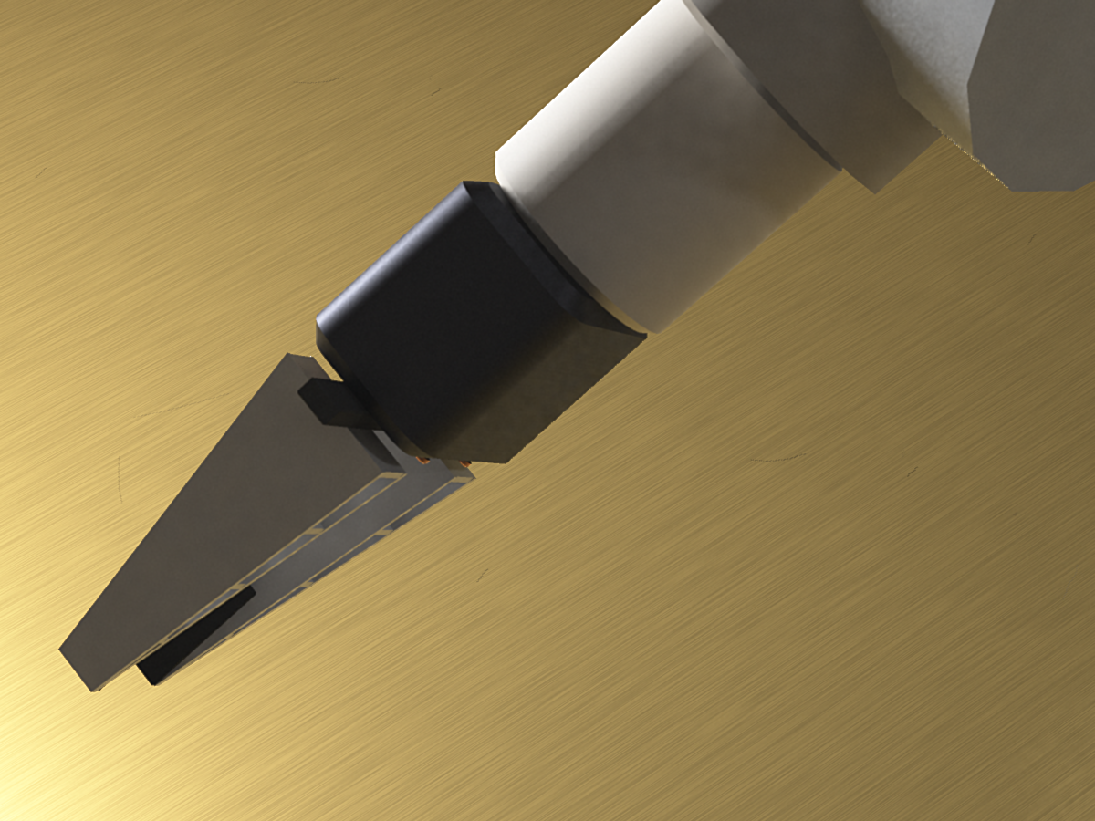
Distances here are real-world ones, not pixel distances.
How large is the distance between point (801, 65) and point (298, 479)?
162mm

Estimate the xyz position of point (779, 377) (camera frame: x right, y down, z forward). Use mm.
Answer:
(101, -14, 1427)

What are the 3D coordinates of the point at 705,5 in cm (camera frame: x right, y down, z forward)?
(3.8, -9.7, 78.8)

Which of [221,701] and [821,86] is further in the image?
[221,701]

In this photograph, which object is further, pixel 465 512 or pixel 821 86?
pixel 465 512

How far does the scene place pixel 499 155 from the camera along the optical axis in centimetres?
82.6

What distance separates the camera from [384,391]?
31.83 inches

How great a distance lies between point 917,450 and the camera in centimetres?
139.7

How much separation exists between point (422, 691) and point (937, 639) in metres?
0.209

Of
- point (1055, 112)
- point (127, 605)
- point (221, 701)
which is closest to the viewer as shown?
point (1055, 112)

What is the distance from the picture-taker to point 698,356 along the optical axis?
4.709 feet

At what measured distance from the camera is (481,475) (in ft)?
4.538

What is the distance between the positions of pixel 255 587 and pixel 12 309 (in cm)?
60.1

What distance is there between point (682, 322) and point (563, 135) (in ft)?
2.107

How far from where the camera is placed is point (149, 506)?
136.8cm

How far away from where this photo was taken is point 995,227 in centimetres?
149.7

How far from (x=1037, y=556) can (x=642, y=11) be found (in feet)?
1.277

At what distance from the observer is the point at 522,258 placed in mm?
800

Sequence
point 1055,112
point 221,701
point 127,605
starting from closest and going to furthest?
point 1055,112, point 127,605, point 221,701

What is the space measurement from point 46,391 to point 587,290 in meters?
0.645

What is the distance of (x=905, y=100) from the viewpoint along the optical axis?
791mm

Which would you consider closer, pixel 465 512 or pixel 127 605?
pixel 127 605

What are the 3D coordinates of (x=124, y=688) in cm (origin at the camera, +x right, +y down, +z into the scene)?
(-16.7, 11.0, 130.0)
